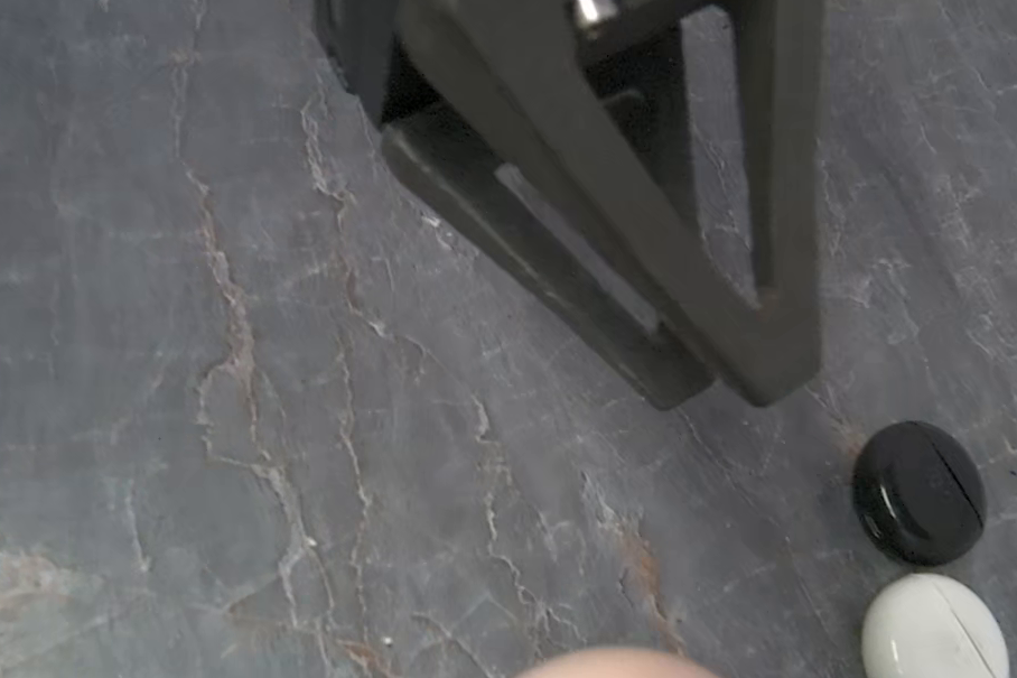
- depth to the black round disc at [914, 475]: 26 cm
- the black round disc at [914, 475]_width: 5 cm
